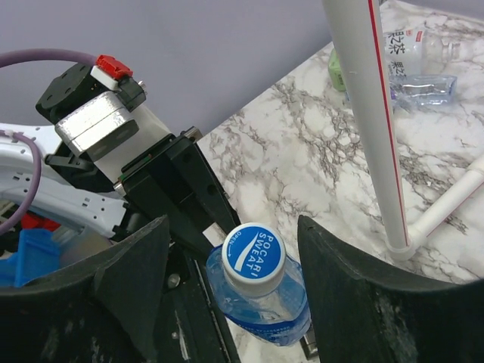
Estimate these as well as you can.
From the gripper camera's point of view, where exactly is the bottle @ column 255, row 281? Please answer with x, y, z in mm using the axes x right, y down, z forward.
(5, 42, 128)
